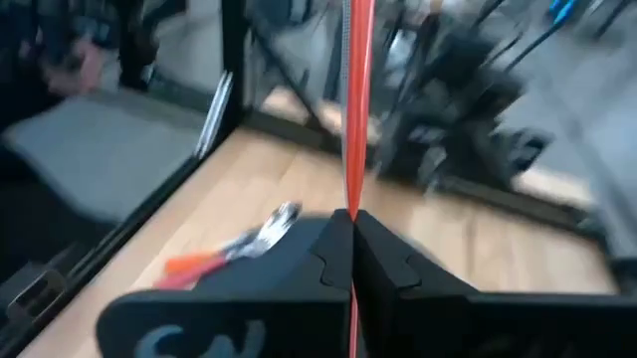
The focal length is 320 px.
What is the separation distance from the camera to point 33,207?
46.5 cm

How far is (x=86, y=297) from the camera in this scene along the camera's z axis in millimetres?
378

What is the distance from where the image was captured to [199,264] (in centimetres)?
44.2

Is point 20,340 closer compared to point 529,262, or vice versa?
point 20,340

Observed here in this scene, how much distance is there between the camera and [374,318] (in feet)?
0.246

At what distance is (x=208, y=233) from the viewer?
1.604ft

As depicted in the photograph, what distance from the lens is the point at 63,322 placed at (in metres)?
0.352

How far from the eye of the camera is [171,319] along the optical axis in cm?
3.3

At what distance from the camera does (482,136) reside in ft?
1.169

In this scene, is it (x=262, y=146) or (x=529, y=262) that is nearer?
(x=529, y=262)

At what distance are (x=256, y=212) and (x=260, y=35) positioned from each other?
12.83 inches

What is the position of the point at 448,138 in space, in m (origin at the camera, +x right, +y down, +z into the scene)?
(0.149, -0.043, 0.366)

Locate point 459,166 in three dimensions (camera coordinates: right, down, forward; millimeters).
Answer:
(163, -11, 368)

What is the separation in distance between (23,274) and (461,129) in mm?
498

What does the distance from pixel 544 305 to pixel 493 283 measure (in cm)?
56.6

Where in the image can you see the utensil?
(355, 109)

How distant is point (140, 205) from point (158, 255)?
0.105 m

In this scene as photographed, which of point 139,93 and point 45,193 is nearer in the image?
point 45,193
